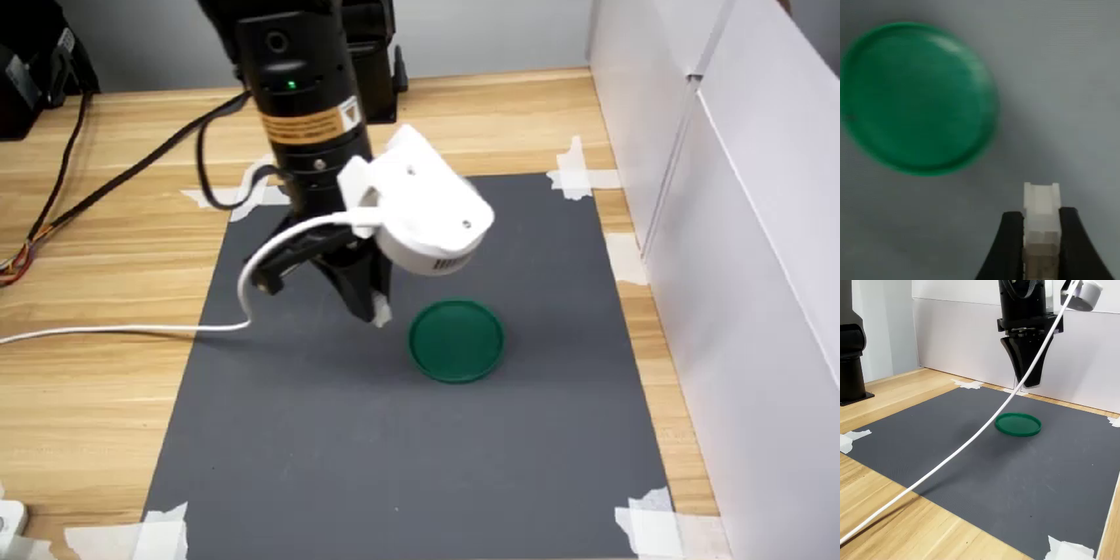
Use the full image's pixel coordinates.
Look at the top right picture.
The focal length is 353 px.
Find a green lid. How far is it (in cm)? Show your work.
Pixel: (915, 96)
Edges: (851, 47), (982, 150)
Span in the image = √((982 - 851)² + (150 - 47)²) = 167 px
True span ≈ 9.0 cm
Depth = focal length × true span / span in the image = 353 × 9.0 / 167 = 19.0 cm
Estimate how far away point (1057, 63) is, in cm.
20.6
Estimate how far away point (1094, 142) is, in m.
0.223
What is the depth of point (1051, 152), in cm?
22.3
